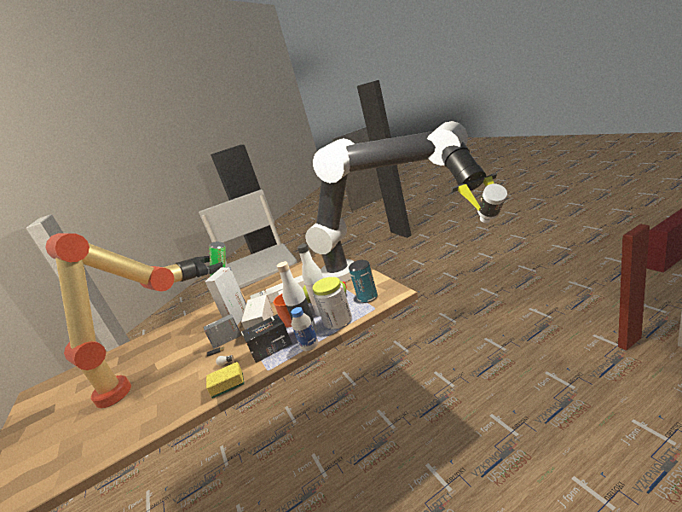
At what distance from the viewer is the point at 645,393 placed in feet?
4.582

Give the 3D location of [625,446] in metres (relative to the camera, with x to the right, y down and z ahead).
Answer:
(0.949, 0.636, 1.250)

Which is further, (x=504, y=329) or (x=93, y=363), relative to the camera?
(x=504, y=329)

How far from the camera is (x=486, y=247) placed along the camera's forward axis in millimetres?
2721

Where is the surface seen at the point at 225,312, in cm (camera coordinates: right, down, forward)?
(-38.1, 18.7, 123.6)

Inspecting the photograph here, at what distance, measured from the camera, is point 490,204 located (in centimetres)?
96.6

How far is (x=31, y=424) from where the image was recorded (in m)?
1.067

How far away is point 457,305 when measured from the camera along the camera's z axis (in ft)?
7.195

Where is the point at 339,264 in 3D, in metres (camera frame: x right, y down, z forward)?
(-0.005, 0.032, 1.329)

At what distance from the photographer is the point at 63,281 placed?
0.964 m

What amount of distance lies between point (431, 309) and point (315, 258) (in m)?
0.953

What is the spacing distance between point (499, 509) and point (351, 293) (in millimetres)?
825

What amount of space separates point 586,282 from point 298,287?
5.886 feet

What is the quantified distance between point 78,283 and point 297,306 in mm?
574

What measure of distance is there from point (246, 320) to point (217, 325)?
10.5 cm

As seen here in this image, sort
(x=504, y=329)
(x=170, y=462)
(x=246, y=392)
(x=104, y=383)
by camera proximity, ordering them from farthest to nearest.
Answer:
(x=504, y=329) > (x=170, y=462) > (x=104, y=383) > (x=246, y=392)

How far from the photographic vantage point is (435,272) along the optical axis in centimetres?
259.1

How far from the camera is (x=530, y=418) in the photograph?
1431mm

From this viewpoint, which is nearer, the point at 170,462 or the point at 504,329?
the point at 170,462

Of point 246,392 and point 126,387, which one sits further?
point 126,387

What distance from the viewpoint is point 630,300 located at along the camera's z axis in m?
1.490

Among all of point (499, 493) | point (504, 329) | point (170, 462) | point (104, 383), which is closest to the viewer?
point (104, 383)

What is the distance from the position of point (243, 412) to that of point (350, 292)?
1044 mm
